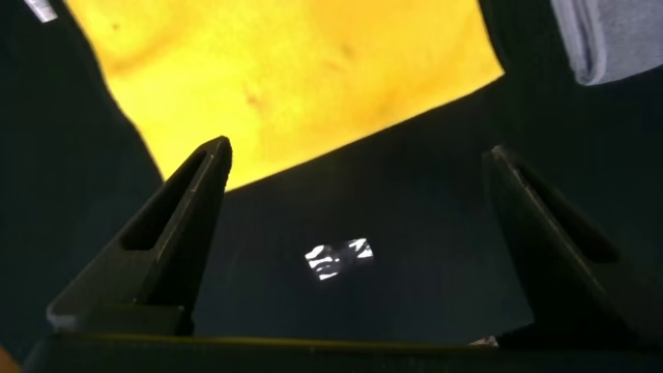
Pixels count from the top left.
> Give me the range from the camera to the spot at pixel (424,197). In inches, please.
11.2 in or so.
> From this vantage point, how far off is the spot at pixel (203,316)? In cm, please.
Roughly 36.1 cm from the viewpoint.
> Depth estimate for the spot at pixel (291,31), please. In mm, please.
About 253 mm from the camera.
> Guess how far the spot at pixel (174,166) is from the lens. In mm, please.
Its depth is about 301 mm.
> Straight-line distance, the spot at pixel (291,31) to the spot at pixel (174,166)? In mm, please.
Roughly 156 mm.
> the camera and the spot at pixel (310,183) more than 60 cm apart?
no
